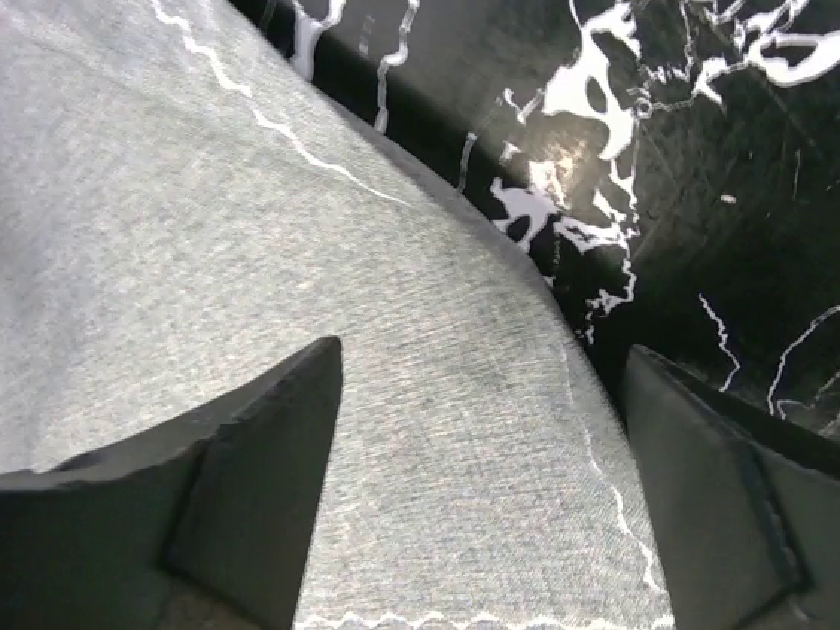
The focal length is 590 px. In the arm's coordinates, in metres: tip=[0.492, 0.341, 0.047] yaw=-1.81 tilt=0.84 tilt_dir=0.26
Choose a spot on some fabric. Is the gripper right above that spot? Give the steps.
Fabric: pixel (203, 219)
Going straight down, the gripper lands at: (525, 328)
Gap right in the picture ≈ -0.142 m
Gap up in the picture ≈ 0.031 m
Picture right, in the arm's axes = (cos(yaw), sin(yaw)) = (cos(-1.81), sin(-1.81)) = (-0.237, -0.972)
Picture up, in the arm's axes = (-sin(yaw), cos(yaw)) = (0.972, -0.237)
Move = gap right × picture right + gap up × picture up = -0.142 × (-0.237, -0.972) + 0.031 × (0.972, -0.237) = (0.064, 0.131) m
Target = tip + move = (0.492, 0.341) + (0.064, 0.131) = (0.556, 0.472) m
Length of the move = √(0.064² + 0.131²) = 0.146 m
Lined up (within 0.02 m)? 0.146 ≥ 0.02, so no
